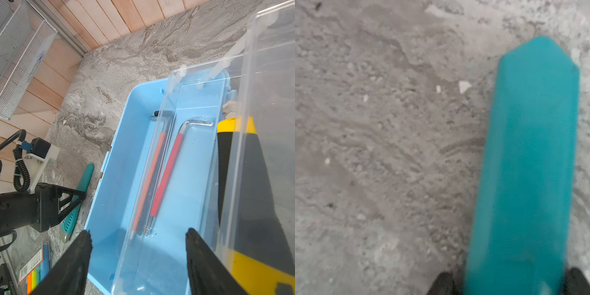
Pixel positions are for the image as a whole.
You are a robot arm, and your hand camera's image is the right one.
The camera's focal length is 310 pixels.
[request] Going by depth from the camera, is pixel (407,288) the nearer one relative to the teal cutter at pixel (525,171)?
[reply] no
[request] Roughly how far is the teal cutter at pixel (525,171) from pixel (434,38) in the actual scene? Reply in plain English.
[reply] About 45 mm apart.
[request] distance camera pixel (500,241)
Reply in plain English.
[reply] Pixel (500,241) sits about 84 mm away.
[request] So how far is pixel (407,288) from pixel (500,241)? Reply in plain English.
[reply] Approximately 38 mm.
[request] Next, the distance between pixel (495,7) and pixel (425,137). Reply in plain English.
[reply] Straight line: 42 mm.
